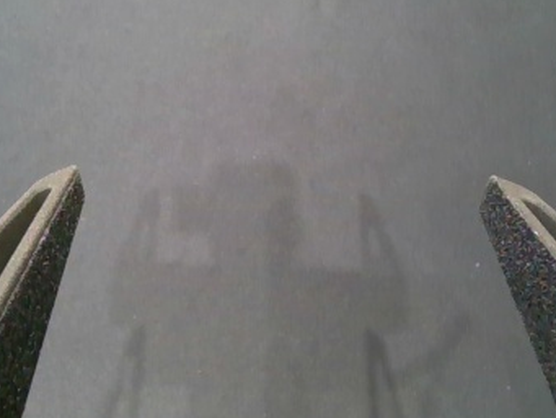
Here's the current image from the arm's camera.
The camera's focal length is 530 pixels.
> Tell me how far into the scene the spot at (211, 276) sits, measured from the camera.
24.3 cm
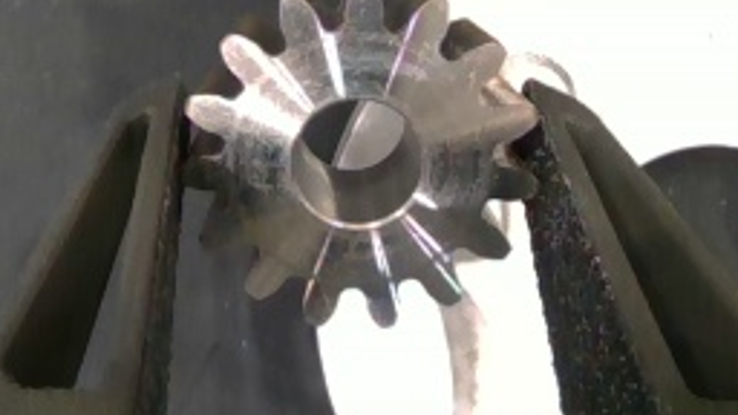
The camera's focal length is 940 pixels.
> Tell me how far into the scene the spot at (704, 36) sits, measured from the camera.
16.8 cm
